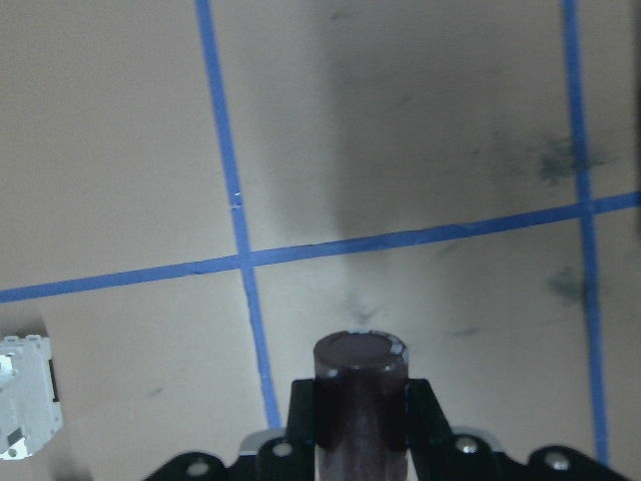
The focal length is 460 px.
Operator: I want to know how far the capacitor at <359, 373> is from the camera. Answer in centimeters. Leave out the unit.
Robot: 14.2
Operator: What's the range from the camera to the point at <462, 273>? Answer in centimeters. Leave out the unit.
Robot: 32.7
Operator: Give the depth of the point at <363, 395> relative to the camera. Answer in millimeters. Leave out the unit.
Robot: 142
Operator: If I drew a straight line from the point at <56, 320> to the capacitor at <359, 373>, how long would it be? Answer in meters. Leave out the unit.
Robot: 0.292
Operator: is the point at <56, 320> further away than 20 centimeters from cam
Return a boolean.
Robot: true
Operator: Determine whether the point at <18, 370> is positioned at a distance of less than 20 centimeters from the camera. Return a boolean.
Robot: false
